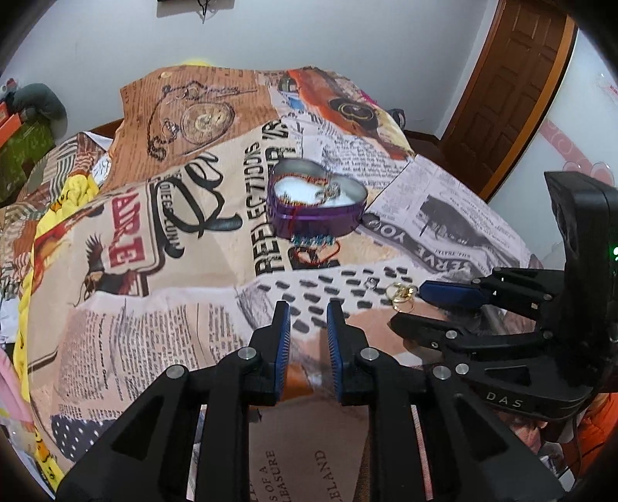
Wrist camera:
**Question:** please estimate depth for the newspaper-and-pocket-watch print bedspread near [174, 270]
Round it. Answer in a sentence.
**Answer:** The camera is separated from the newspaper-and-pocket-watch print bedspread near [174, 270] by 7 inches.

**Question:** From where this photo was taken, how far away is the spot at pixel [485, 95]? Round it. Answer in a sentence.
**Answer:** The photo places the spot at pixel [485, 95] at a depth of 47 inches.

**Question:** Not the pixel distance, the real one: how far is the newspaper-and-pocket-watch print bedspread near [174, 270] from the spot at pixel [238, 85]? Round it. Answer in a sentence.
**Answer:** Between the newspaper-and-pocket-watch print bedspread near [174, 270] and the spot at pixel [238, 85], the distance is 22 inches.

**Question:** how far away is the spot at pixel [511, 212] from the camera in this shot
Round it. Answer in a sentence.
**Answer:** The z-distance from the camera to the spot at pixel [511, 212] is 34 inches.

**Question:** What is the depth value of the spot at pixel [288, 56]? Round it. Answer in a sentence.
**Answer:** The z-distance from the camera to the spot at pixel [288, 56] is 41 inches.

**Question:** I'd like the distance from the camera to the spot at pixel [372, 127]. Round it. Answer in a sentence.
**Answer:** The scene depth at the spot at pixel [372, 127] is 24 inches.

